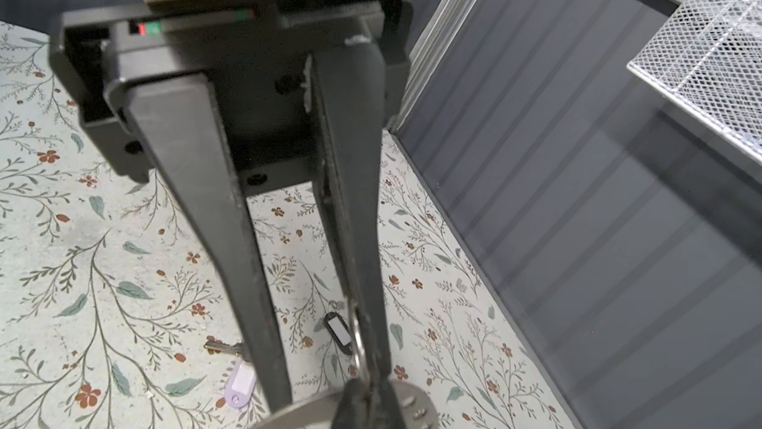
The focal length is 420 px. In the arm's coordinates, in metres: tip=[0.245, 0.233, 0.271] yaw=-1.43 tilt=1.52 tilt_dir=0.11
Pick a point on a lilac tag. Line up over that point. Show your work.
Lilac tag: pixel (242, 386)
Going straight down, the gripper lands: below the image
Offset right in the image ≈ 0.029 m
Offset up in the image ≈ 0.163 m
Image right, in the arm's axes = (cos(yaw), sin(yaw)) = (cos(-1.43), sin(-1.43)) = (0.140, -0.990)
Image up, in the arm's axes = (-sin(yaw), cos(yaw)) = (0.990, 0.140)
Move = offset right × image right + offset up × image up = 0.029 × (0.140, -0.990) + 0.163 × (0.990, 0.140) = (0.165, -0.006) m
Target = tip + move = (0.245, 0.233) + (0.165, -0.006) = (0.410, 0.227) m
Length of the move = √(0.165² + (-0.006)²) = 0.165 m
Already lined up (within 0.02 m)? 0.165 ≥ 0.02, so no
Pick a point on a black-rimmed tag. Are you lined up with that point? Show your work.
Black-rimmed tag: pixel (338, 331)
Going straight down, the gripper lands: below the image
Offset right in the image ≈ 0.111 m
Offset up in the image ≈ 0.245 m
Image right, in the arm's axes = (cos(yaw), sin(yaw)) = (cos(-1.43), sin(-1.43)) = (0.140, -0.990)
Image up, in the arm's axes = (-sin(yaw), cos(yaw)) = (0.990, 0.140)
Move = offset right × image right + offset up × image up = 0.111 × (0.140, -0.990) + 0.245 × (0.990, 0.140) = (0.258, -0.076) m
Target = tip + move = (0.245, 0.233) + (0.258, -0.076) = (0.503, 0.157) m
Length of the move = √(0.258² + (-0.076)²) = 0.269 m
Lined up (within 0.02 m)? 0.269 ≥ 0.02, so no
